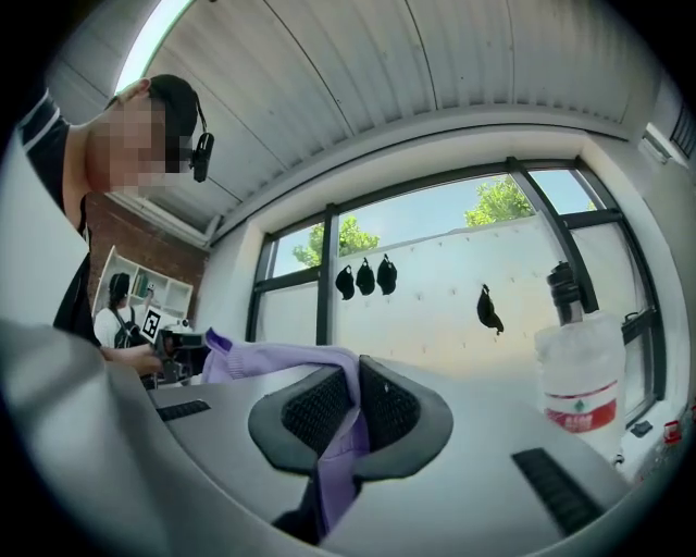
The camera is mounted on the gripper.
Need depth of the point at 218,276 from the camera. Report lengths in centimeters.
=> 151.8
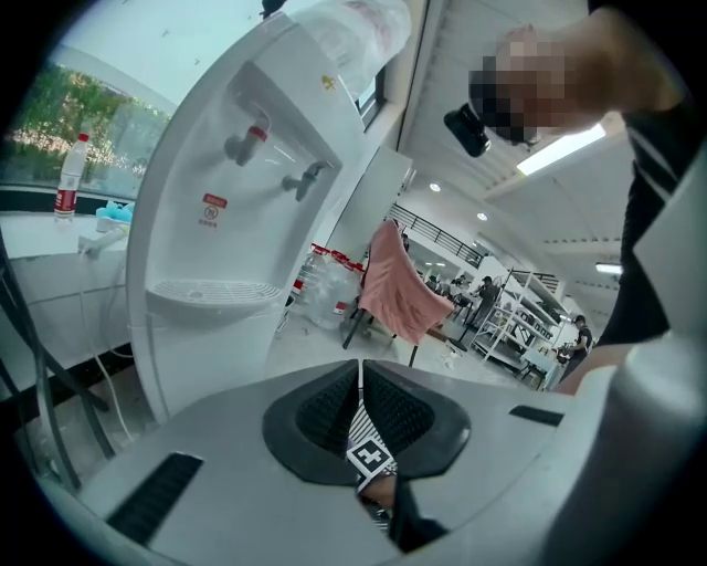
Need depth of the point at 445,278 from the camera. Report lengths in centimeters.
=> 391.2
